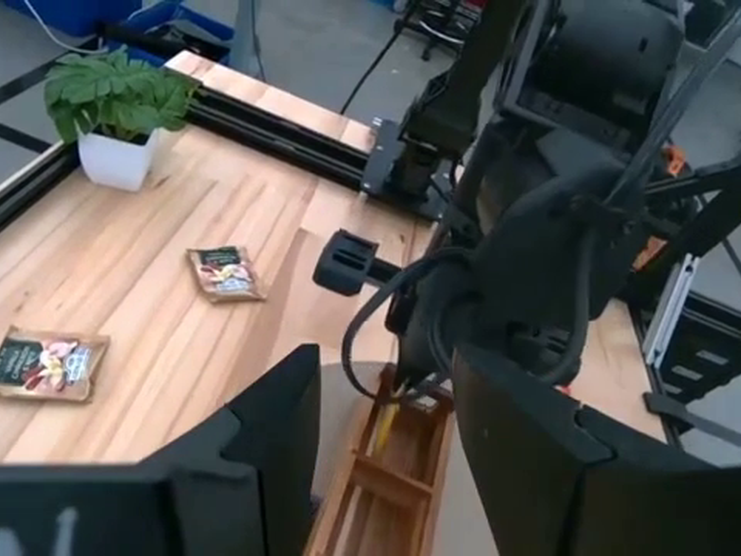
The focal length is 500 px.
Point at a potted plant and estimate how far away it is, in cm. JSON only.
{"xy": [118, 99], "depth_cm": 46.3}
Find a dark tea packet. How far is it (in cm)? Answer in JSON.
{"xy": [47, 362], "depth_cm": 38.6}
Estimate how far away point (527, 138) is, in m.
0.233
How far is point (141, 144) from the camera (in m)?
0.518
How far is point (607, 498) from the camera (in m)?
0.053
